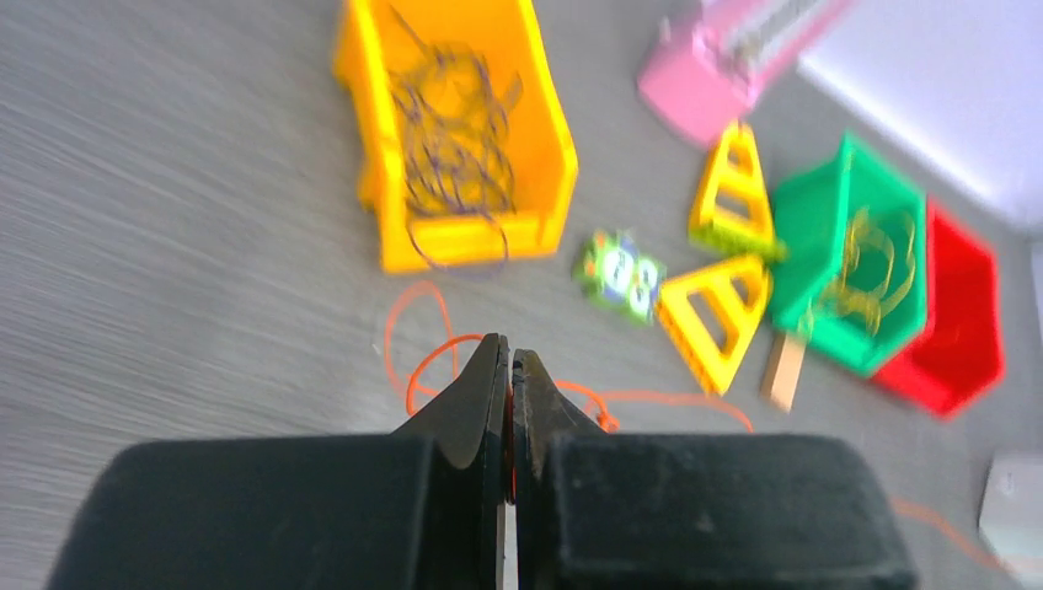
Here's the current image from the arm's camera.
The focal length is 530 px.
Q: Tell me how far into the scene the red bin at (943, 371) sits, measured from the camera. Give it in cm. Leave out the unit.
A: 53.0
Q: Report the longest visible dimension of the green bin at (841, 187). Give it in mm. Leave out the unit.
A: 209
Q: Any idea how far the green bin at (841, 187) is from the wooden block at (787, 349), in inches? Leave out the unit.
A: 5.8
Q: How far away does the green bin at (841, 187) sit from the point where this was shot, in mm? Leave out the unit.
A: 454
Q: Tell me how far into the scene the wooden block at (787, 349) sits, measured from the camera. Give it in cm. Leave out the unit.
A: 46.8
